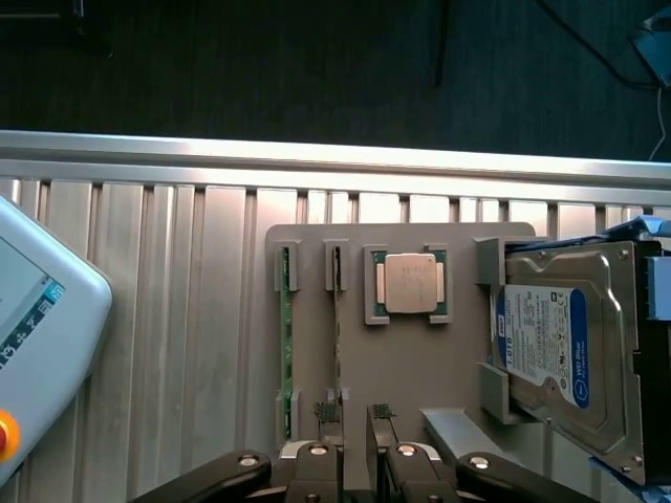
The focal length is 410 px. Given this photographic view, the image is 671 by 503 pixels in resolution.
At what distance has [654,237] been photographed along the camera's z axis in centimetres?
16.8

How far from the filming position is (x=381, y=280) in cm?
30.1

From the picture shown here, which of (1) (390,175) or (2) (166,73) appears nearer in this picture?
(1) (390,175)

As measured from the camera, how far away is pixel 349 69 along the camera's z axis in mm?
1189

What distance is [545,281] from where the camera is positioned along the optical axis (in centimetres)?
23.3

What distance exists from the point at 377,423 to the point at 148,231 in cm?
25.5

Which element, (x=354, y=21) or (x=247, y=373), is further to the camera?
(x=354, y=21)

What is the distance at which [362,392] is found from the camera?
30.9 cm

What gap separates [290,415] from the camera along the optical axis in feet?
0.958

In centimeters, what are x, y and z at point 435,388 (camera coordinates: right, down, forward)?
(7.6, 10.0, 31.2)

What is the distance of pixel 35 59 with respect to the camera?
114.2cm

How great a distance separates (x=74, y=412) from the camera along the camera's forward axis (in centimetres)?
30.8

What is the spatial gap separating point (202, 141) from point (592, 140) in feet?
4.177

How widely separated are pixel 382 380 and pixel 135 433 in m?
0.190

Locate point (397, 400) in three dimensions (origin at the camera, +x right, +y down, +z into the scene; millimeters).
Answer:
(48, 109, 310)

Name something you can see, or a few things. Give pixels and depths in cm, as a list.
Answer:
- processor (409, 282): 30.0 cm
- grey fixture (420, 355): 31.2 cm
- hard drive (562, 336): 21.7 cm
- ram (339, 336): 30.1 cm

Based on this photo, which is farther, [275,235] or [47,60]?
[47,60]

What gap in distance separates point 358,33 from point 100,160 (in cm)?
108.3
